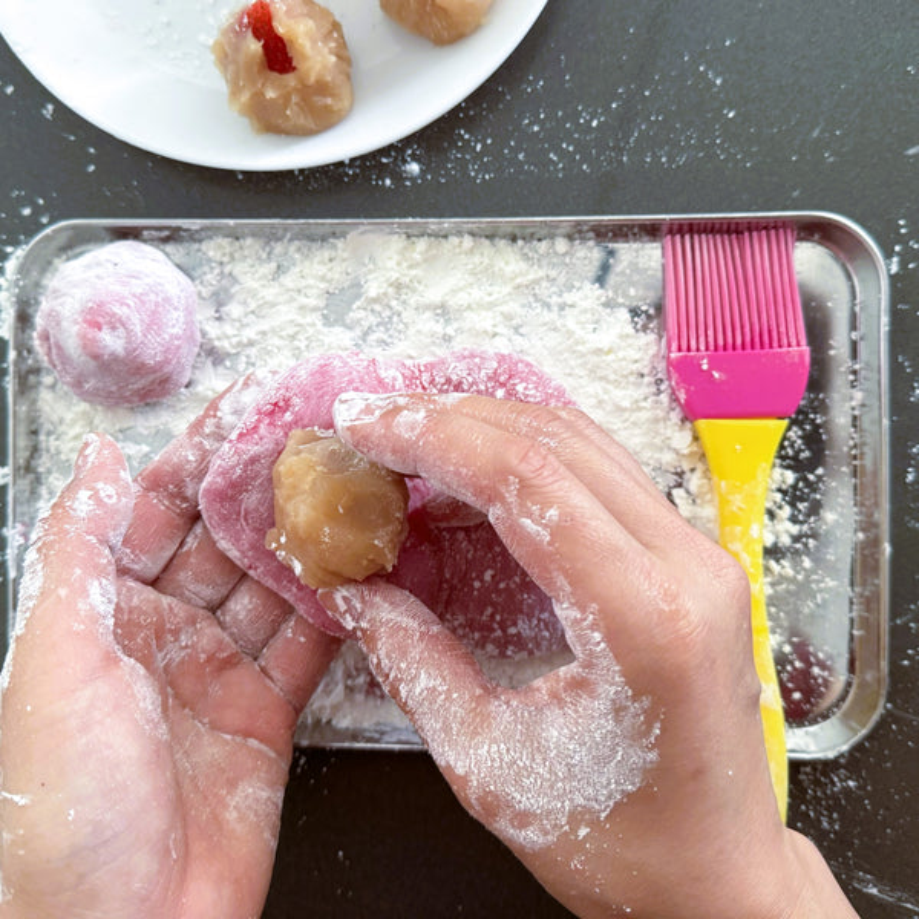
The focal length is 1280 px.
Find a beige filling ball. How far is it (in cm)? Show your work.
Position in the image: (334, 510)
Endpoints: (294, 431), (368, 576)
Span in the image = √((368 − 294)² + (576 − 431)²) = 163 px
Real span ≈ 4.2 cm
Depth = focal length × real span / span in the image = 1280 × 4.2 / 163 = 33.0 cm
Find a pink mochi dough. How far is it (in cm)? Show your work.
Position in the image: (431, 541)
Endpoints: (247, 415), (562, 633)
Span in the image = √((562 − 247)² + (633 − 415)²) = 383 px
Real span ≈ 10.8 cm
Depth = focal length × real span / span in the image = 1280 × 10.8 / 383 = 36.1 cm
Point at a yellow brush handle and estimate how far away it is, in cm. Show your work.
Position in the image: (745, 544)
Endpoints: (735, 421), (781, 817)
Span in the image = √((781 − 735)² + (817 − 421)²) = 399 px
Real span ≈ 11.5 cm
Depth = focal length × real span / span in the image = 1280 × 11.5 / 399 = 36.9 cm
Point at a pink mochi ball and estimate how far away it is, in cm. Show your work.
Position in the image: (120, 325)
Endpoints: (75, 258), (167, 395)
Span in the image = √((167 − 75)² + (395 − 258)²) = 165 px
Real span ≈ 4.8 cm
Depth = focal length × real span / span in the image = 1280 × 4.8 / 165 = 37.2 cm
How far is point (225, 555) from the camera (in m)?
0.366
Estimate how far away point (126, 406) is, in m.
0.382
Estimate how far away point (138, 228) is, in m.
0.384
